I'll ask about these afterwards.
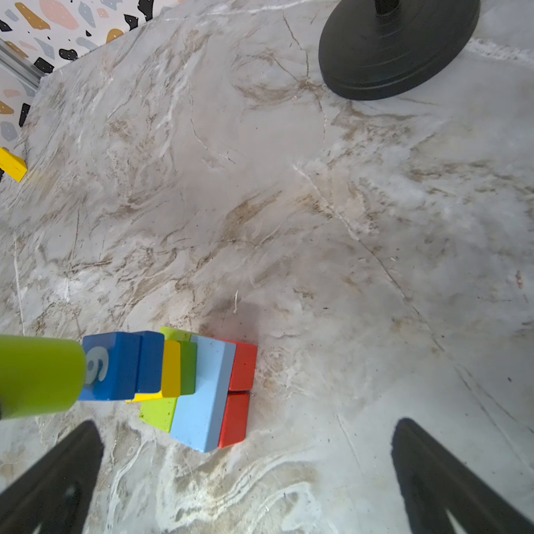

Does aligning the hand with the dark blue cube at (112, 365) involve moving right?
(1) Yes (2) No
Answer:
2
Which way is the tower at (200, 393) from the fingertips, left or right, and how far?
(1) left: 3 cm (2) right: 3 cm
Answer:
1
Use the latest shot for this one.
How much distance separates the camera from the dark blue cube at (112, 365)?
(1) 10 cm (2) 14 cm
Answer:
2
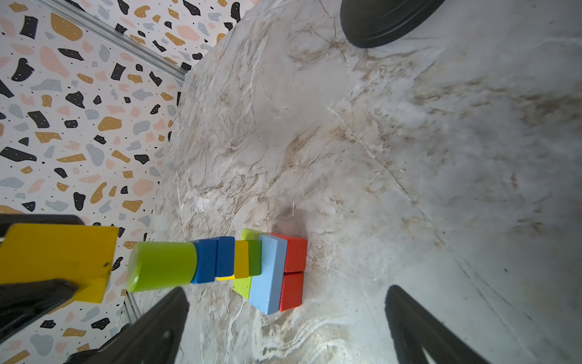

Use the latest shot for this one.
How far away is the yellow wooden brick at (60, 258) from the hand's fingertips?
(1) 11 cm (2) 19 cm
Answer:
1
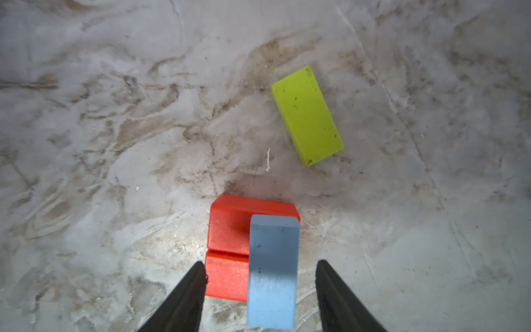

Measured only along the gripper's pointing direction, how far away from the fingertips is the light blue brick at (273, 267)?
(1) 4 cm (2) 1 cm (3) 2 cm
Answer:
2
